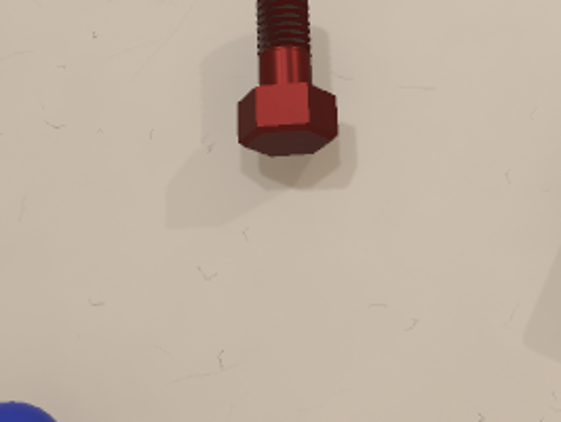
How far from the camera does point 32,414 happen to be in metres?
0.37

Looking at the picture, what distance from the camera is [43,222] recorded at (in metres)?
0.41

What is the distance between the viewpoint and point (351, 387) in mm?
385

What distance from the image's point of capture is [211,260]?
40.2 centimetres

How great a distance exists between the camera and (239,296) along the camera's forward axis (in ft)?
1.30

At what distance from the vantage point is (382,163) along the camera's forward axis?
15.89 inches

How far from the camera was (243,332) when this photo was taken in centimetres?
39.4

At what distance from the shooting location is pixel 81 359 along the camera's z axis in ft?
1.31

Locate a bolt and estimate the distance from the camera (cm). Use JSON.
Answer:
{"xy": [285, 85], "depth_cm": 38.2}
